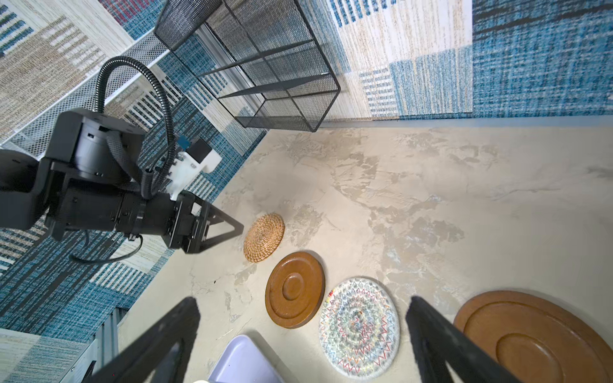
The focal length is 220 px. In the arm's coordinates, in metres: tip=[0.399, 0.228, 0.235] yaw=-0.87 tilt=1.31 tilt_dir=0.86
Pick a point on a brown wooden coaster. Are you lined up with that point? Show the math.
Brown wooden coaster: at (297, 281)
Spot straight below the gripper: (409, 381)
Offset right in the picture ~ -0.135 m
Offset up in the picture ~ 0.126 m
Picture right, in the arm's axes = (cos(yaw), sin(yaw)) = (cos(-0.87), sin(-0.87)) = (0.645, -0.764)
Picture up, in the arm's axes = (-sin(yaw), cos(yaw)) = (0.764, 0.645)
Move = offset right * picture right + offset up * picture up = -0.135 * (0.645, -0.764) + 0.126 * (0.764, 0.645) = (0.009, 0.184) m
New position = tip + move = (0.399, 0.228) + (0.009, 0.184) = (0.408, 0.412) m
Length of the move = sqrt(0.009**2 + 0.184**2) = 0.184 m
Lined up (within 0.02 m)? 0.184 >= 0.02, so no
